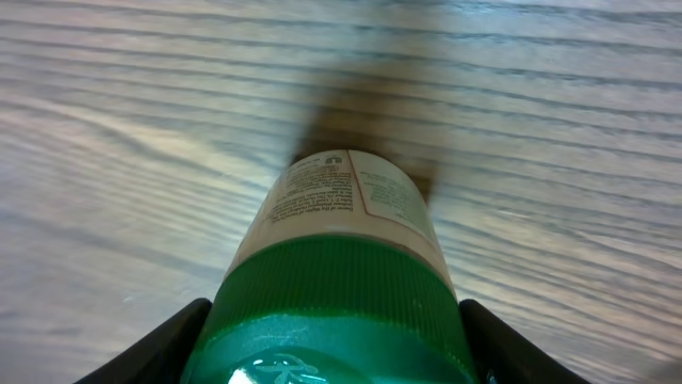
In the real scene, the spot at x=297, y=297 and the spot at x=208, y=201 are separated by 11.2 cm, point to point.
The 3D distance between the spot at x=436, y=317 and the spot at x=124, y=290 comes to 20.4 cm.
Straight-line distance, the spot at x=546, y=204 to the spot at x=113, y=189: 19.8 cm.
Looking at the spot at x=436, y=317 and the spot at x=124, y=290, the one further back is the spot at x=124, y=290.
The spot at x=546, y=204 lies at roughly 13.7 cm from the camera.
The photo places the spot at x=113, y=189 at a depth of 17.1 cm.
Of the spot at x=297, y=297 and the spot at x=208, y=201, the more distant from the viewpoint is the spot at x=208, y=201.
